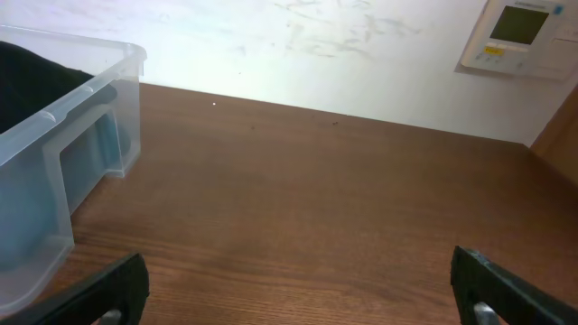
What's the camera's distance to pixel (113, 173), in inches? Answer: 13.8 inches
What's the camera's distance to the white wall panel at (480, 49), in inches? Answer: 20.6 inches
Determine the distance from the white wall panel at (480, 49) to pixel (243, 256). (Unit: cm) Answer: 54.4 centimetres
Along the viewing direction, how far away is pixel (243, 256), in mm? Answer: 288 millimetres
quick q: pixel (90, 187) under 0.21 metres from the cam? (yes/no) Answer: no
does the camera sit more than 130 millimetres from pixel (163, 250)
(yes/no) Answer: yes
